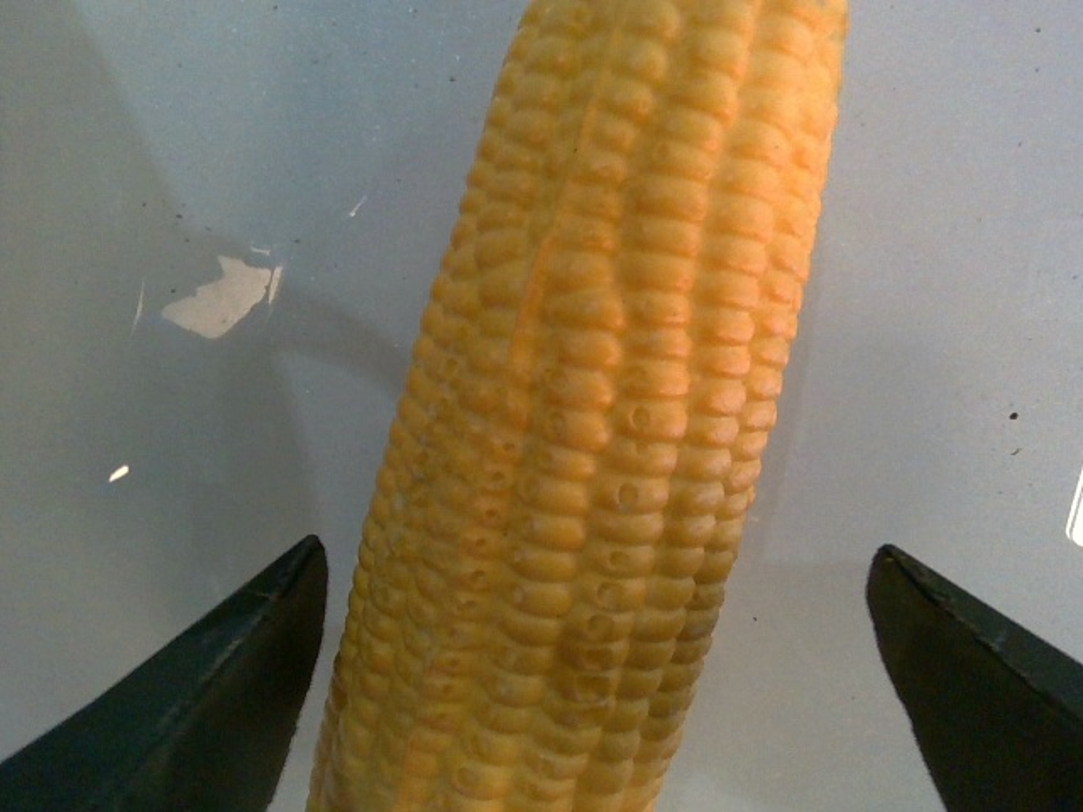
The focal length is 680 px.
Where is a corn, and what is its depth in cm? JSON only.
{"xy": [566, 482], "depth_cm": 6.9}
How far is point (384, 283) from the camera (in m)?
0.115
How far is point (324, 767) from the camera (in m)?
0.091
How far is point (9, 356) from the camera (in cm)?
12.0
